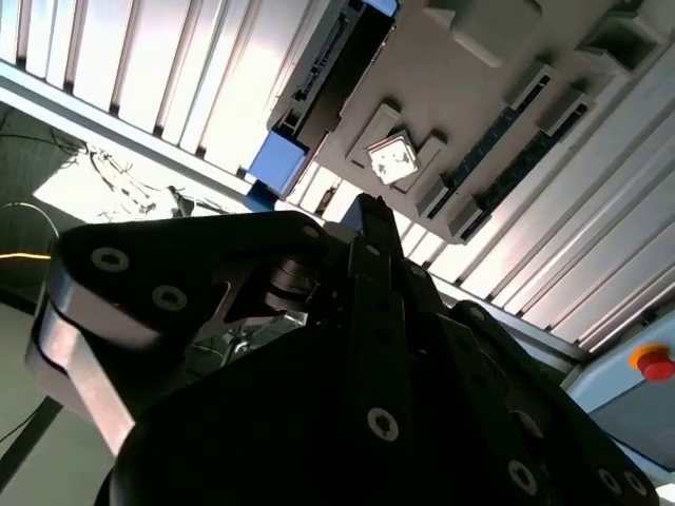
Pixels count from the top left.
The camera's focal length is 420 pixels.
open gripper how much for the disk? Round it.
approx. 4 cm
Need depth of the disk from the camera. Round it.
approx. 34 cm
